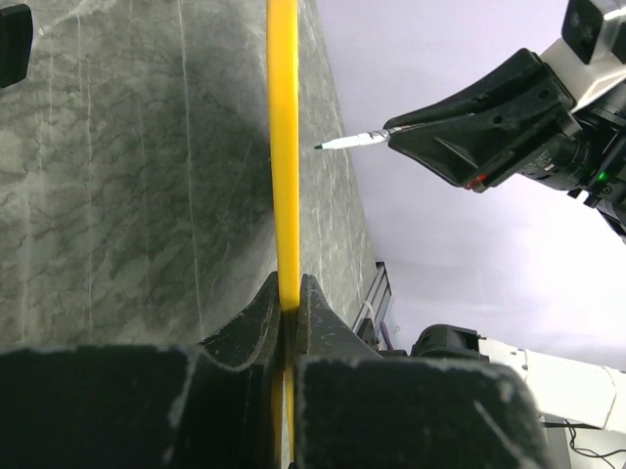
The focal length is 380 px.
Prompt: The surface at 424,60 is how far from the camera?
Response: Around 620 millimeters

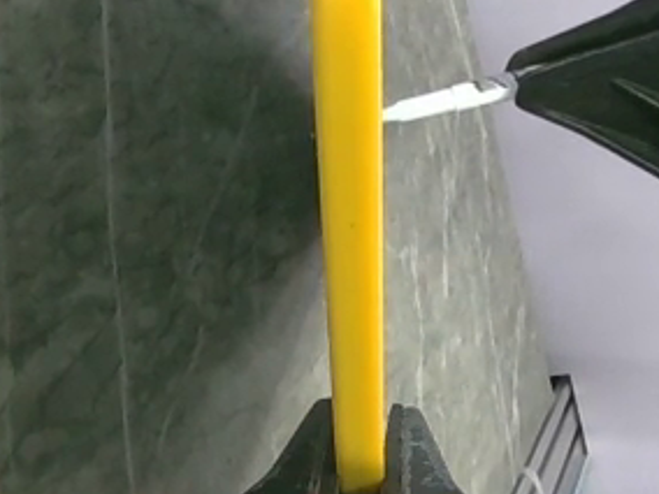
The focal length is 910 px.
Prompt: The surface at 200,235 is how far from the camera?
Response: Around 299 millimeters

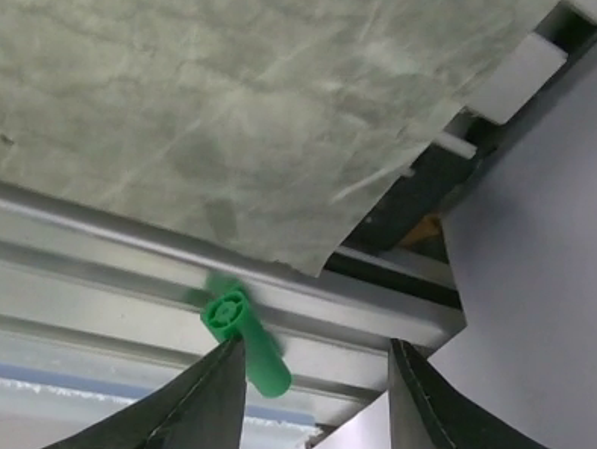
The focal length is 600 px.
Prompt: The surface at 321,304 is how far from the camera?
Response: Around 159 millimeters

